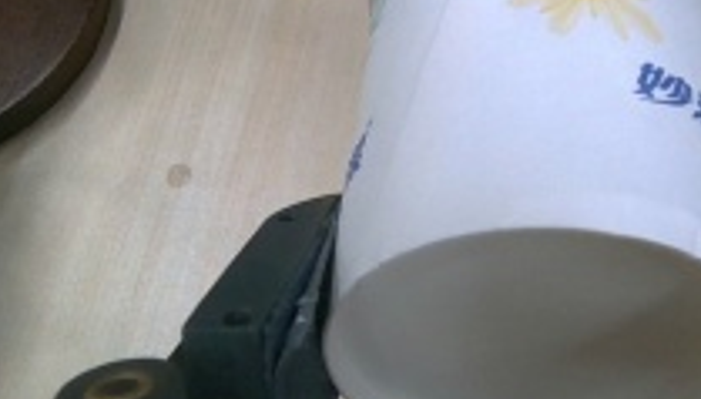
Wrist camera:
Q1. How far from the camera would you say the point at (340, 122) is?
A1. 202 millimetres

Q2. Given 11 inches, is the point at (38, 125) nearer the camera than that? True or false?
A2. true

